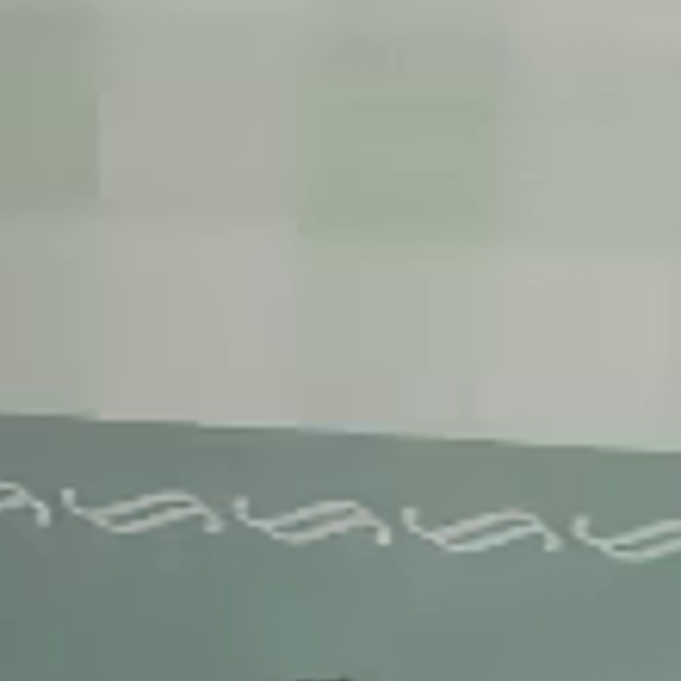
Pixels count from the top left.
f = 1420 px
Compute the depth of pixel [448, 213] in camera coordinates. Use centimetres. Answer in JSON.
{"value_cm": 30.0}

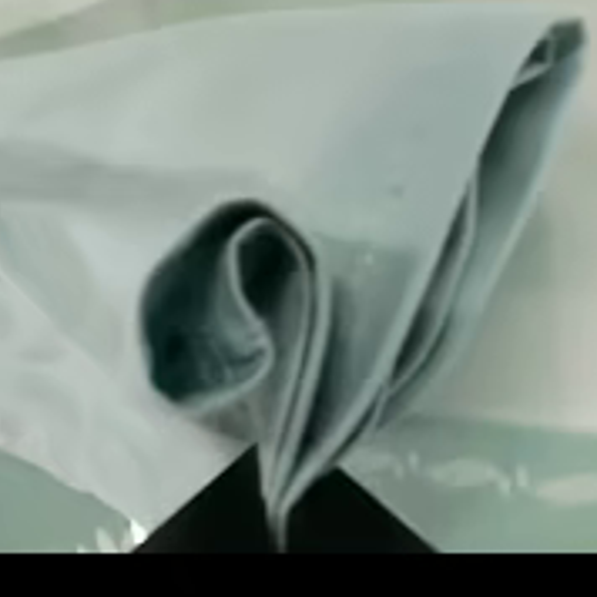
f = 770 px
Compute the depth of pixel [555, 511] in camera coordinates. Use centimetres. Answer in JSON.
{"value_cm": 22.9}

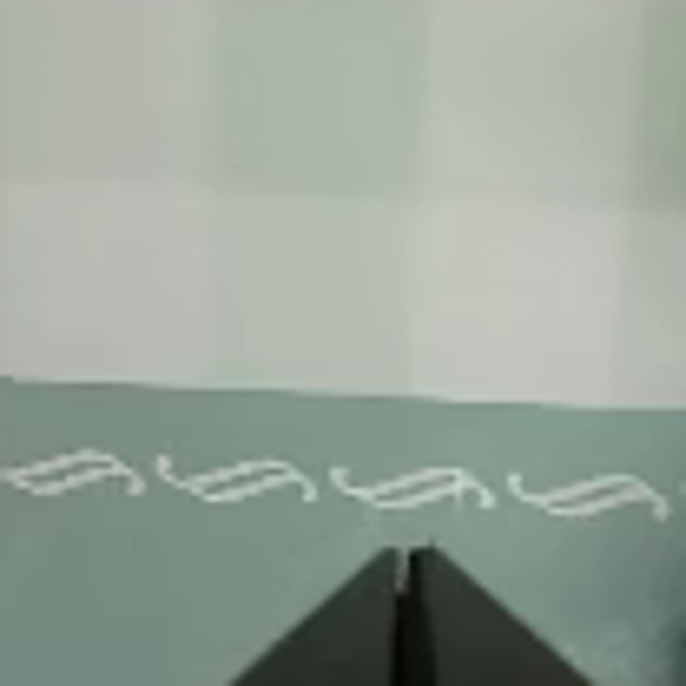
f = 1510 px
Compute the depth of pixel [227, 583] in camera coordinates. Use centimetres. Answer in JSON.
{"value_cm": 32.5}

